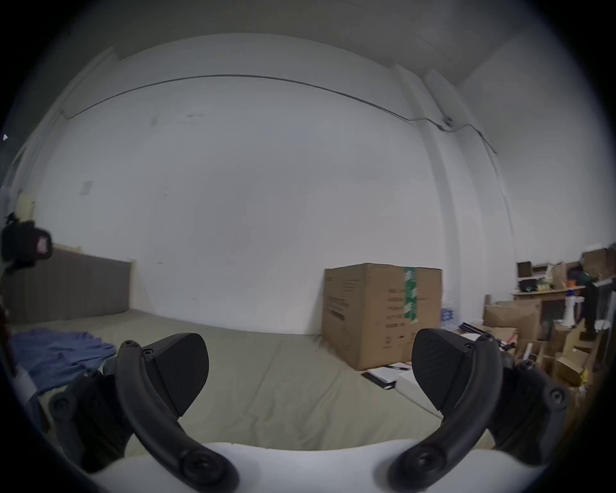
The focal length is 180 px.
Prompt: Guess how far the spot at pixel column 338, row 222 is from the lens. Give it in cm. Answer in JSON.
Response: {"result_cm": 147}

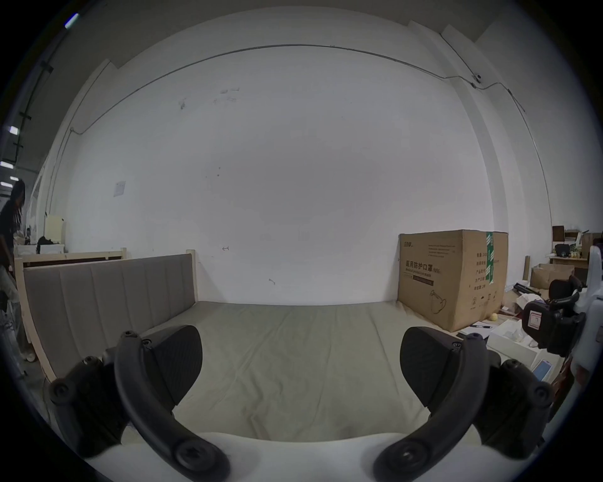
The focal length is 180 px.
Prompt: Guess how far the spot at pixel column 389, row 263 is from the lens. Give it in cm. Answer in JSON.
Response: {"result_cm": 120}

